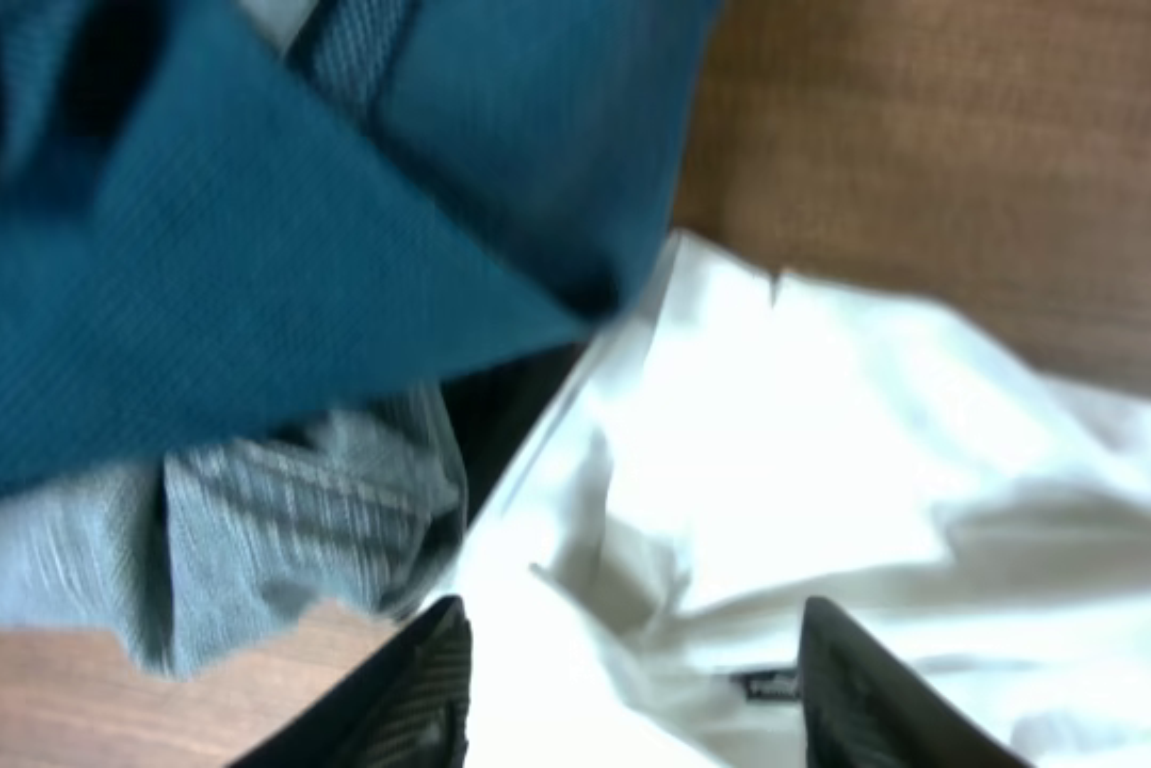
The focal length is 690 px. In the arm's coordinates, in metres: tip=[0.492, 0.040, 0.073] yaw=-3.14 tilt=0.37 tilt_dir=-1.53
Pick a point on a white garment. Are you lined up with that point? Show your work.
White garment: at (798, 444)
Going straight down, the gripper lands at: (641, 497)
Gap right in the image ≈ 0.037 m
Gap up in the image ≈ 0.014 m
Image right, in the arm's axes = (cos(yaw), sin(yaw)) = (cos(-3.14), sin(-3.14)) = (-1.000, -0.002)
Image up, in the arm's axes = (-sin(yaw), cos(yaw)) = (0.002, -1.000)
Move = gap right × image right + gap up × image up = 0.037 × (-1.000, -0.002) + 0.014 × (0.002, -1.000) = (-0.037, -0.014) m
Goal = tip + move = (0.492, 0.040) + (-0.037, -0.014) = (0.455, 0.026) m
Distance to move = √((-0.037)² + (-0.014)²) = 0.040 m
Lined up (within 0.02 m)? 0.040 ≥ 0.02, so no
